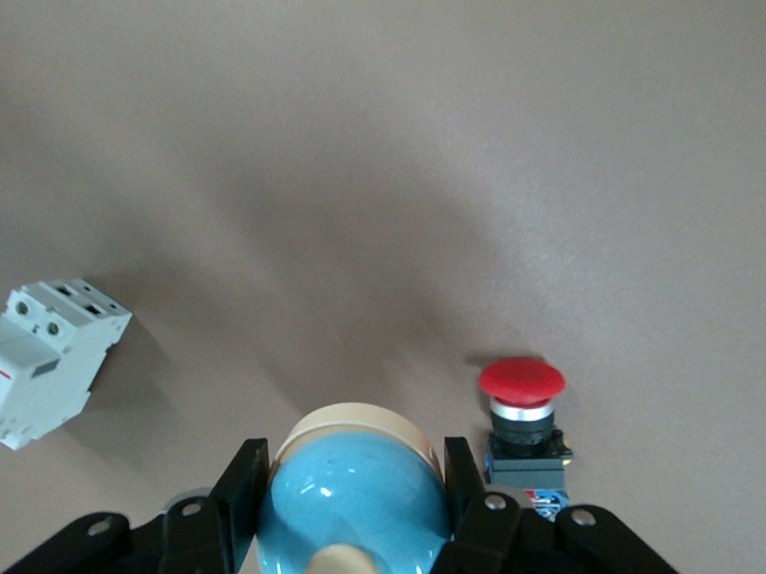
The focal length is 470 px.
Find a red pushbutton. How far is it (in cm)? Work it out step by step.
Position in the image: (524, 383)
Endpoints: (480, 383), (564, 383)
Span in pixels = 564 - 480 = 84 px
Actual span ≈ 3.6 cm
Distance = focal length * actual span / span in pixels = 470 * 3.6 / 84 = 20.1 cm
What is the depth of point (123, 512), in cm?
27.3
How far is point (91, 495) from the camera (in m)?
0.274
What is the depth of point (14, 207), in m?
0.251
